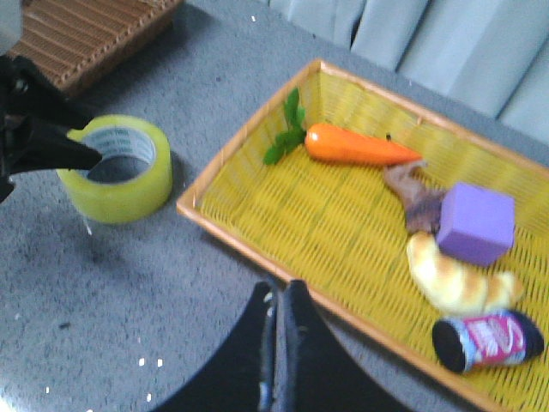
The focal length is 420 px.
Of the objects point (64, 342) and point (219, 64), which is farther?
point (219, 64)

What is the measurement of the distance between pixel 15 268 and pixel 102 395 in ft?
0.48

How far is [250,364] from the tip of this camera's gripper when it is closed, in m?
0.04

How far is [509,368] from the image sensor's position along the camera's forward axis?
15.45 inches

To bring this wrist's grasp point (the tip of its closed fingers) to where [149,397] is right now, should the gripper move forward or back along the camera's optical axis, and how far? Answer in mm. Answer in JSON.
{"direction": "forward", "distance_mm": 234}

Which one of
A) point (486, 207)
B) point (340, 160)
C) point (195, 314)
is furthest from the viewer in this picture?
point (340, 160)

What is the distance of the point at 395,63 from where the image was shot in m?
0.64

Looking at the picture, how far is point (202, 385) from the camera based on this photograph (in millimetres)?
69

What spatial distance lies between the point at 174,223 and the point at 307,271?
5.88 inches

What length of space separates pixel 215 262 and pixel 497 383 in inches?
11.23

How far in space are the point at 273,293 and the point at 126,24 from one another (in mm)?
600

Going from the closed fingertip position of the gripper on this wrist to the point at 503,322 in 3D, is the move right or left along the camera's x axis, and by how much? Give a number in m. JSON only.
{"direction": "right", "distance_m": 0.197}

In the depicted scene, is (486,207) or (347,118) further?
(347,118)

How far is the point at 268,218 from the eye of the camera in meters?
0.46

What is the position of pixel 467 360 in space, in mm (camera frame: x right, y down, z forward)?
(157, 136, 351)

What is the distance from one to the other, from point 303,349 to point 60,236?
40.7cm

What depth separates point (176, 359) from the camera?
1.220ft

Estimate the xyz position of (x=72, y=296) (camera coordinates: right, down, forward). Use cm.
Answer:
(-18.9, 9.1, 38.9)

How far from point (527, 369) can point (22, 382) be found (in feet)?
1.46

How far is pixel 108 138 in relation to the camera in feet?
1.51

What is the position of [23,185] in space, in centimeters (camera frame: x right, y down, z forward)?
(-26.9, -1.2, 44.8)

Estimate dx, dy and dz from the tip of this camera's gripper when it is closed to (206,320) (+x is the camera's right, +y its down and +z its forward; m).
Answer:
(-0.068, 0.084, 0.277)

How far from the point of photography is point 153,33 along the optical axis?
57.8 centimetres

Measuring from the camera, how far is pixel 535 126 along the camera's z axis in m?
0.60

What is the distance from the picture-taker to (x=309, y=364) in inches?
2.92

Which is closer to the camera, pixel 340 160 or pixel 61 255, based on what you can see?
pixel 61 255

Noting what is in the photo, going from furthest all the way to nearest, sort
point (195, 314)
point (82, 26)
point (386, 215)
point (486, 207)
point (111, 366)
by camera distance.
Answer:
point (82, 26) → point (386, 215) → point (486, 207) → point (195, 314) → point (111, 366)
